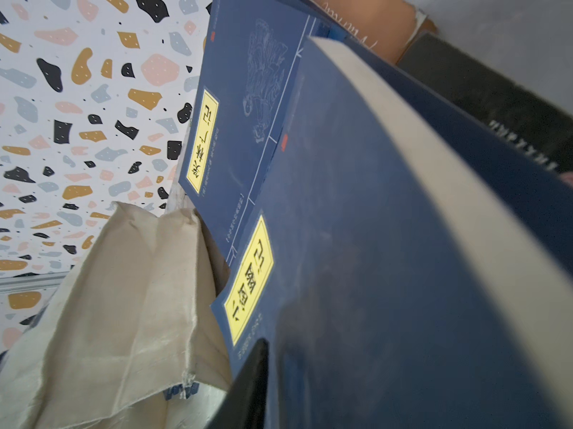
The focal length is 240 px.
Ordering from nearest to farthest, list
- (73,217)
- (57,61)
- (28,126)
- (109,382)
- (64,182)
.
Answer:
(109,382) < (57,61) < (28,126) < (64,182) < (73,217)

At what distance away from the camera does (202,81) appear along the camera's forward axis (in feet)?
0.75

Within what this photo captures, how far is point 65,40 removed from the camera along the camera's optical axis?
1.281 ft

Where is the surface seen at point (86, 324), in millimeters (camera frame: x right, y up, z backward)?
(-201, -104, -260)

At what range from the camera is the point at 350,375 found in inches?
3.01

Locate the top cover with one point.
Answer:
(374,260)

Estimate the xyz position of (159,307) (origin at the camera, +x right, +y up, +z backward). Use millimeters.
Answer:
(-142, -98, -284)

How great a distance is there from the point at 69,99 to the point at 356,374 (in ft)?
1.98

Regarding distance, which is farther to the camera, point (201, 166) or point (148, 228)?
point (148, 228)

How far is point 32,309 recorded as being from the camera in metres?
0.74

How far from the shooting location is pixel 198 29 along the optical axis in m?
0.43

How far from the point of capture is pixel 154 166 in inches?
24.08

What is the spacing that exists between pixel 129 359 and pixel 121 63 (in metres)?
0.44

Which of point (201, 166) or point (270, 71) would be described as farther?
point (201, 166)

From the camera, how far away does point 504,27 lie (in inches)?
3.60

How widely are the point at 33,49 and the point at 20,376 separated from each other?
1.384ft

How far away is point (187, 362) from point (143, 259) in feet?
0.54

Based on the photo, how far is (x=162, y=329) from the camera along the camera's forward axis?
0.26 m
